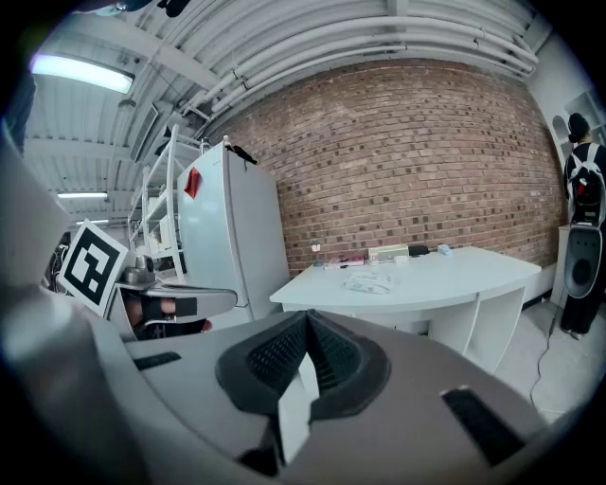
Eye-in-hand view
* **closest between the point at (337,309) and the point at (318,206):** The point at (337,309).
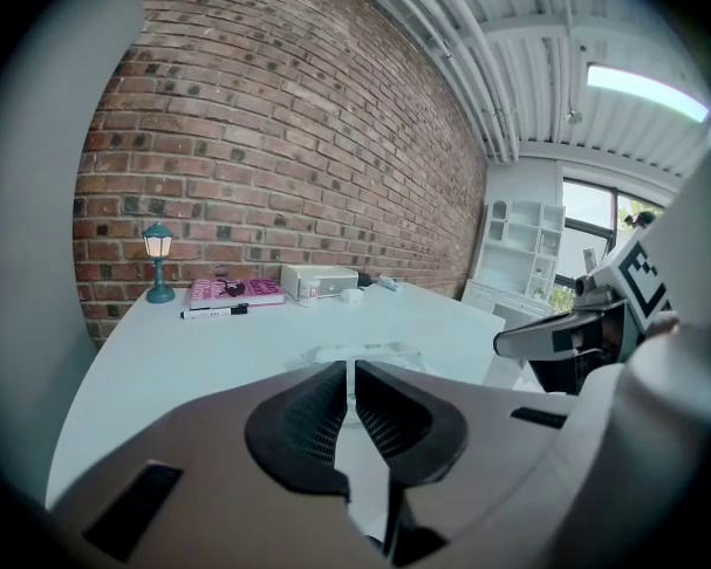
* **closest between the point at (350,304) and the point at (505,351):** The point at (505,351).
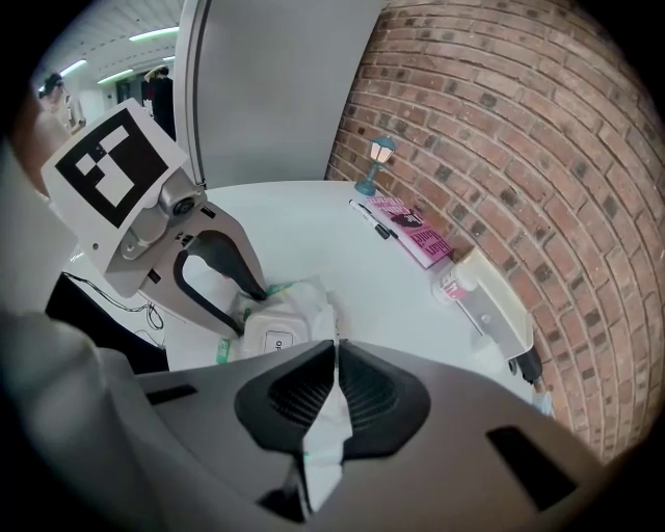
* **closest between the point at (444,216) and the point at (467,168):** The point at (467,168).
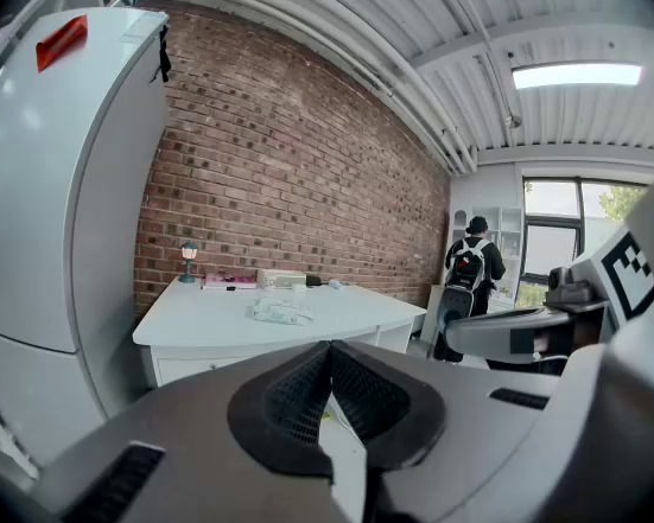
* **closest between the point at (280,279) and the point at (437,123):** The point at (280,279).
